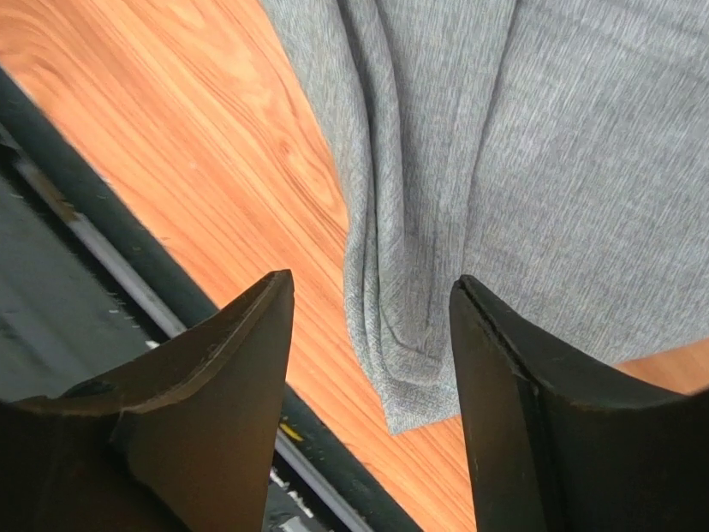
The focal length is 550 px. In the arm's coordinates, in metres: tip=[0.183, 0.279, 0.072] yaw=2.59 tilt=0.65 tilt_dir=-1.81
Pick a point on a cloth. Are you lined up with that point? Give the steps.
Cloth: at (615, 92)
Going straight down, the gripper lands at: (402, 233)
Error right in the picture ≈ 0.068 m
Error up in the picture ≈ 0.049 m
Picture right, in the arm's axes = (cos(yaw), sin(yaw)) = (cos(2.59), sin(2.59)) = (-0.852, 0.524)
Picture up, in the arm's axes = (-sin(yaw), cos(yaw)) = (-0.524, -0.852)
Move = error right × picture right + error up × picture up = 0.068 × (-0.852, 0.524) + 0.049 × (-0.524, -0.852) = (-0.084, -0.006) m
New position = tip + move = (0.183, 0.279) + (-0.084, -0.006) = (0.099, 0.273) m
Distance to move = √((-0.084)² + (-0.006)²) = 0.084 m
Lined up (within 0.02 m)? 0.084 ≥ 0.02, so no
